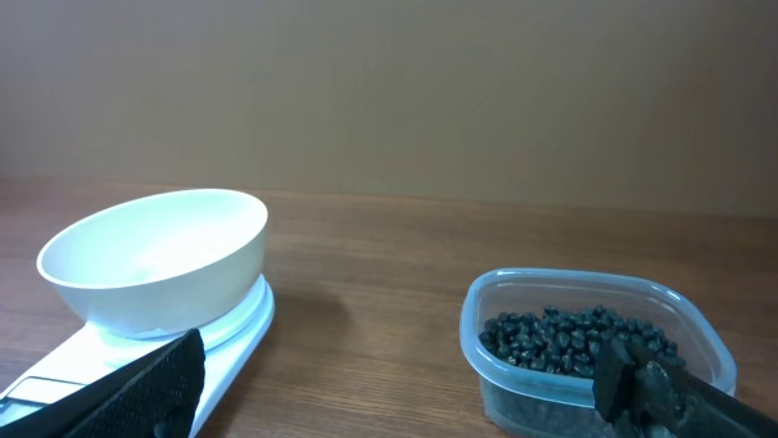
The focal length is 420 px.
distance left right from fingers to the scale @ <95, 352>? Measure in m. 0.247 m left
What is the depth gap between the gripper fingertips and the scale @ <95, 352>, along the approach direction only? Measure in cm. 17.4 cm
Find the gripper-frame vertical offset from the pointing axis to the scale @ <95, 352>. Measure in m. 0.169 m down
